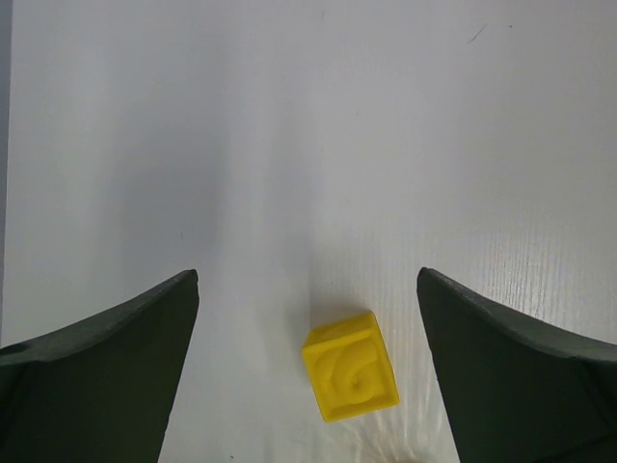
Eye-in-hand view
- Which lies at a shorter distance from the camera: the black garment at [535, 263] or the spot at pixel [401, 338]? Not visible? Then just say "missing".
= missing
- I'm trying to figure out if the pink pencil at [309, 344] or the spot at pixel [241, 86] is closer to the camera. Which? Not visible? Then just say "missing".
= missing
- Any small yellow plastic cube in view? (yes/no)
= Yes.
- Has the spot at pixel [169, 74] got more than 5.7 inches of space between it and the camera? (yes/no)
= Yes.
